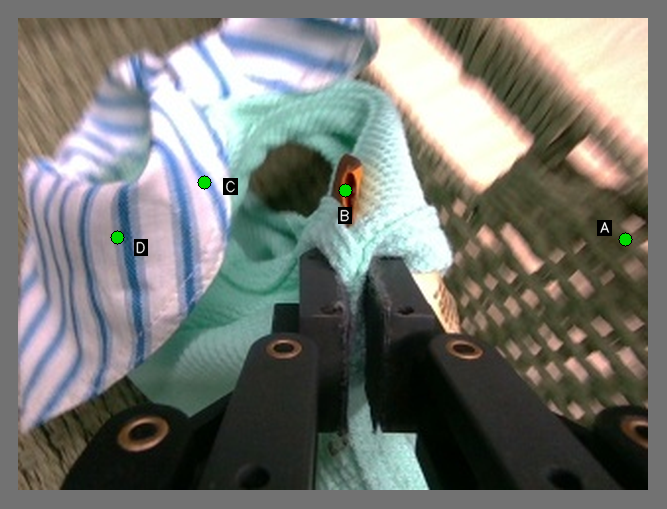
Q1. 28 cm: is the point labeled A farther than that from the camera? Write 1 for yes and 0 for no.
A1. 0

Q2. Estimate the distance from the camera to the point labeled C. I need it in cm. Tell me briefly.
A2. About 11.9 cm.

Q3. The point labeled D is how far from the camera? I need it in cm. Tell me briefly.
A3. Looks like 11.2 cm.

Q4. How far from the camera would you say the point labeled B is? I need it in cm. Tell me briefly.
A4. About 11.8 cm from the camera.

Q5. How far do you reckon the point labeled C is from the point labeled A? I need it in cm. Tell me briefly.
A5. Straight line: 11.2 cm.

